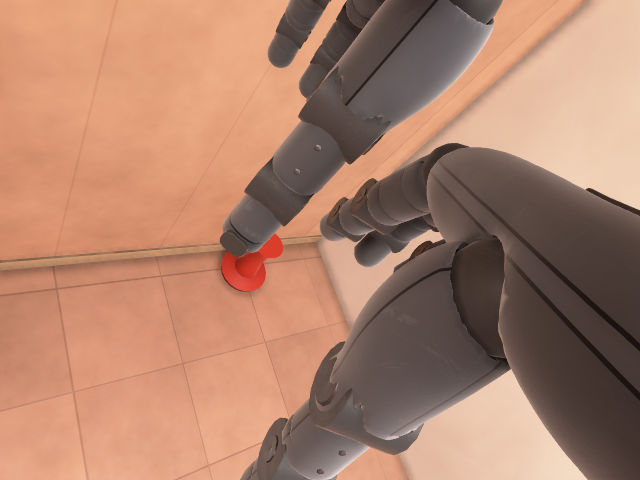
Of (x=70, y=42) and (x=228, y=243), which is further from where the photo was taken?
(x=70, y=42)

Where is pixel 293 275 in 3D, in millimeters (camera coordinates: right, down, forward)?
(-107, 144, 1737)

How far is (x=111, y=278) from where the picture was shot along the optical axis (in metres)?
1.335

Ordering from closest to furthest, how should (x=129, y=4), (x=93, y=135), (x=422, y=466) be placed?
(x=129, y=4) < (x=93, y=135) < (x=422, y=466)

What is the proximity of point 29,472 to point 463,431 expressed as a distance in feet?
3.973

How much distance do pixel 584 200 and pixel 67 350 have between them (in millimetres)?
1361

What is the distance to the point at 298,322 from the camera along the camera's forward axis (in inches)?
64.59

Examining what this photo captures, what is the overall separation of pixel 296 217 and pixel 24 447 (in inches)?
40.28

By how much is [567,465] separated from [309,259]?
1.110 m

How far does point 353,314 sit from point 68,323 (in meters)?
1.003

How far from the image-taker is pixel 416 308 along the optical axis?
8.7 centimetres

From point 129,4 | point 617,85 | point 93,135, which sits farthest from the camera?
point 617,85

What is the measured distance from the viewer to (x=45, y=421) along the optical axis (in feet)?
3.535

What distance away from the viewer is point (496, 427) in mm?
1295

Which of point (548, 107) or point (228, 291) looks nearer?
point (548, 107)

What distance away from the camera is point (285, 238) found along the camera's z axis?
1.741m

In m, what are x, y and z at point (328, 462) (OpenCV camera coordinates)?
(0.002, 0.059, 0.114)

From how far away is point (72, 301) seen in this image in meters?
1.243

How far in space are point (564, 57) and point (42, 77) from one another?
1.155 m

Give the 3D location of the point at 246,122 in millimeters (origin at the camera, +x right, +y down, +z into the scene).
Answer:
(-170, -272, 994)

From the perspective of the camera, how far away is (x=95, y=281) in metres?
1.304

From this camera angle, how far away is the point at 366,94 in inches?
4.77

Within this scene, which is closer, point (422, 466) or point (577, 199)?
point (577, 199)
